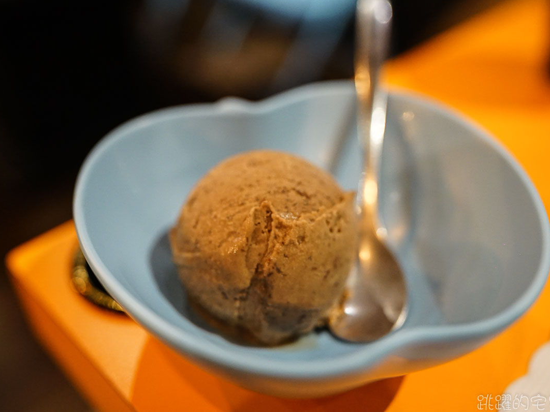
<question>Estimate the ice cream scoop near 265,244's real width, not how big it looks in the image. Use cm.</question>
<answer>4.9</answer>
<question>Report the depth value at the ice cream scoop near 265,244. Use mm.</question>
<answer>168</answer>
